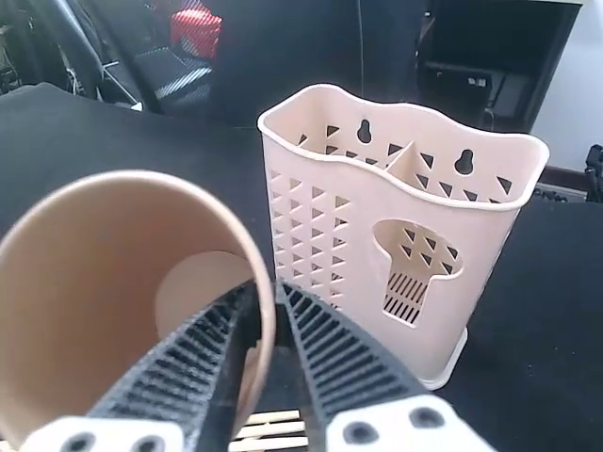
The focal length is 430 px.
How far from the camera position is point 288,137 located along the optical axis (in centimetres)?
26.6

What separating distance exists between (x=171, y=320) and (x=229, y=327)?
79 millimetres

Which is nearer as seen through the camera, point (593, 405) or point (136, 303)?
point (136, 303)

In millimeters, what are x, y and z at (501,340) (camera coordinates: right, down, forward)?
(149, 87, 312)

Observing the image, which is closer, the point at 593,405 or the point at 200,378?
the point at 200,378

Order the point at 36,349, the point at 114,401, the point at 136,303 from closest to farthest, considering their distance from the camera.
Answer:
the point at 114,401, the point at 36,349, the point at 136,303

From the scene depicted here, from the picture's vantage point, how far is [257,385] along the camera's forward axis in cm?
11.5

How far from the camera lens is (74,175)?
464mm

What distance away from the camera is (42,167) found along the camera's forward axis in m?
0.477

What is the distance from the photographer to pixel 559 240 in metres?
0.386

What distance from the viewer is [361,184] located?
0.216 metres

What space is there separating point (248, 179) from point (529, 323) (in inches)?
11.46

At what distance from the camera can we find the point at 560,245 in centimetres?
38.2

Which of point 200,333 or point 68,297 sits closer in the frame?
point 200,333

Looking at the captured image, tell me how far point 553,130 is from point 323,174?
1619 millimetres

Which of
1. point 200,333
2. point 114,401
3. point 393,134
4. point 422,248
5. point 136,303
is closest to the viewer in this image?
point 114,401

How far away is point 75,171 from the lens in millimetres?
470

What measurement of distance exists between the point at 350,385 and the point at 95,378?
101 millimetres

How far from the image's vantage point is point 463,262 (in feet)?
0.705

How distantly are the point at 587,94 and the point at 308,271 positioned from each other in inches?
60.93

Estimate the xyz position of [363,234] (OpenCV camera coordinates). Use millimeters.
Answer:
(37, 8, 237)

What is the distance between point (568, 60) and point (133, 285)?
164.8 centimetres

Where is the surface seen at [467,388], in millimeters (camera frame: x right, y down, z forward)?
(114, 111, 284)
